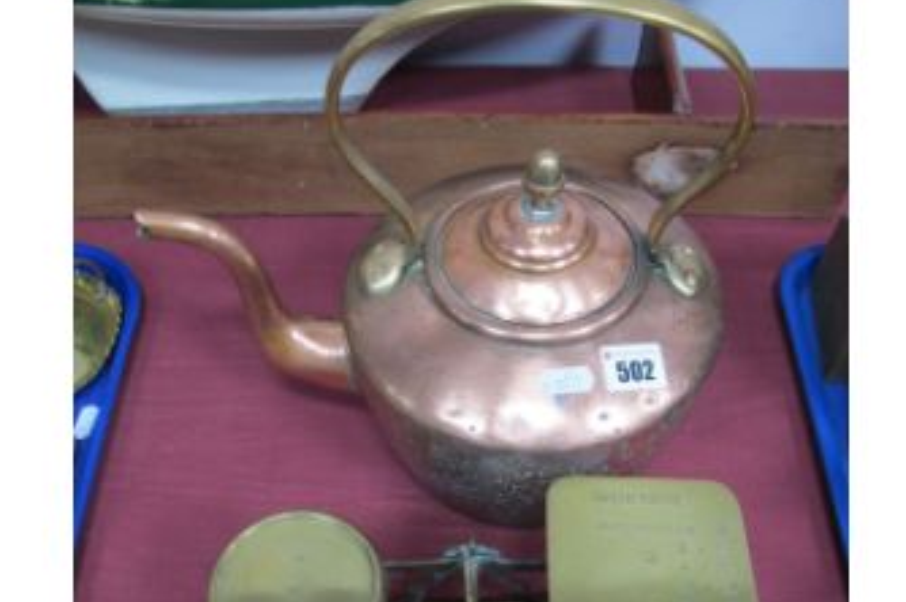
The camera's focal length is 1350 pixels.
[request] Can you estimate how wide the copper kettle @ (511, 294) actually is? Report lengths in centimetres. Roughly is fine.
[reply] My estimate is 28 cm.
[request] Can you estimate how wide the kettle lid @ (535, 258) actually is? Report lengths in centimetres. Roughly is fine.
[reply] My estimate is 10 cm.
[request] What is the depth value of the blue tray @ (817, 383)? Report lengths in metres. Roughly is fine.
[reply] I'd estimate 0.84 m.
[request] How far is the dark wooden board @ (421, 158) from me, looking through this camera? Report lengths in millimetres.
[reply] 864 mm.
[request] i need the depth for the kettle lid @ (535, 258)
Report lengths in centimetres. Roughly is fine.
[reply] Maybe 64 cm.
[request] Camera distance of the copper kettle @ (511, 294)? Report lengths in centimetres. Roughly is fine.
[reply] I'd say 64 cm.
